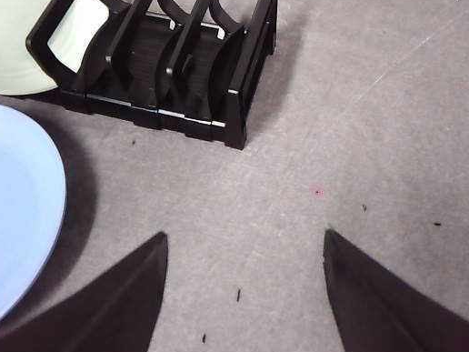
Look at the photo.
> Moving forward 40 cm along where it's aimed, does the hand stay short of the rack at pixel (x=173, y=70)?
no
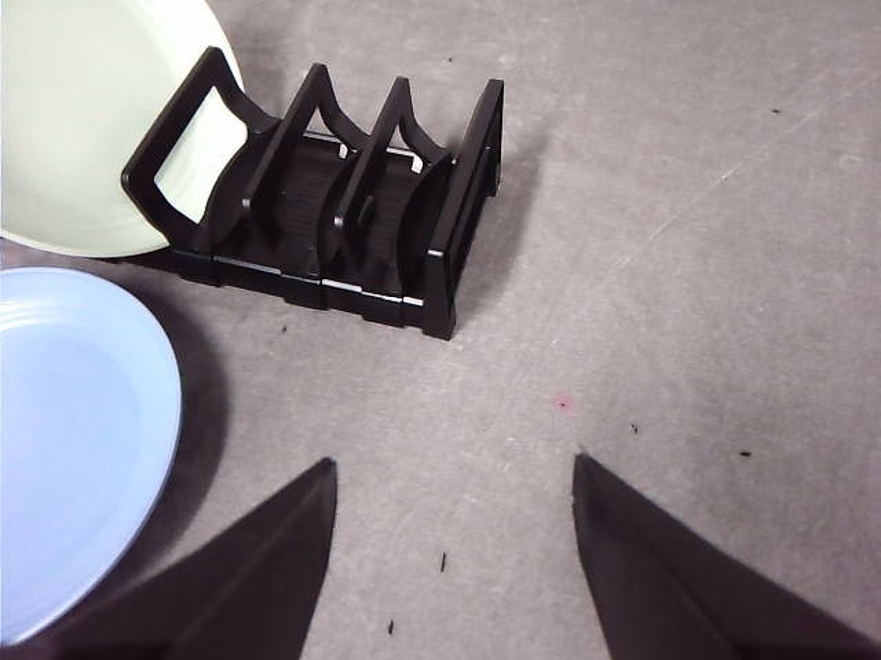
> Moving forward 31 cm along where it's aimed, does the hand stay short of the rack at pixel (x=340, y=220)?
no
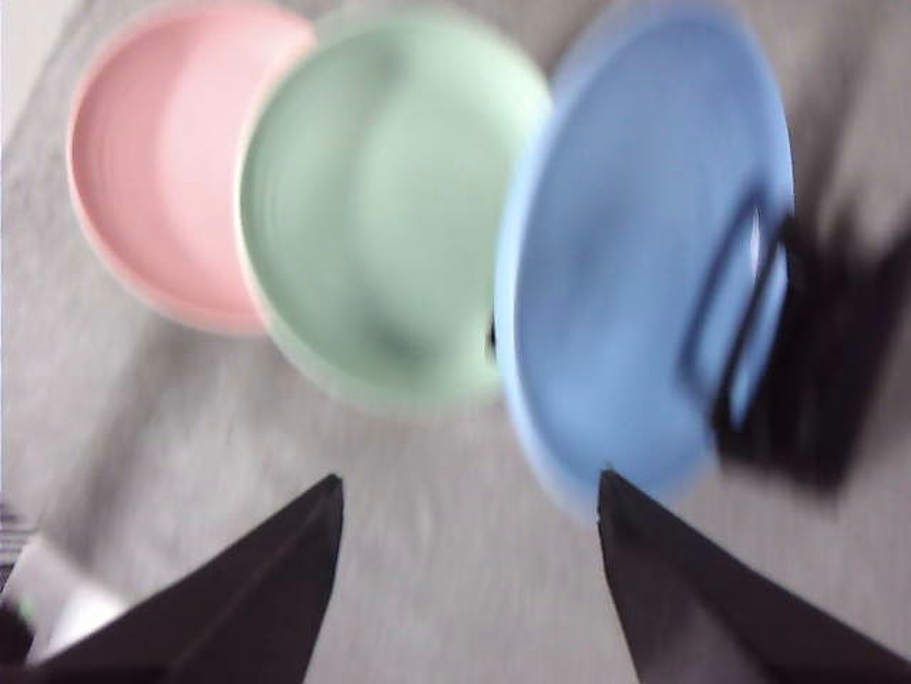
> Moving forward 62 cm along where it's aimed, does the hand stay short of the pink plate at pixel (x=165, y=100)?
no
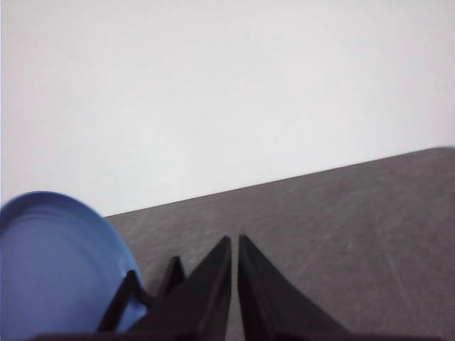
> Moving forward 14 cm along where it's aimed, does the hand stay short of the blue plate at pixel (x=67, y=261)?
yes
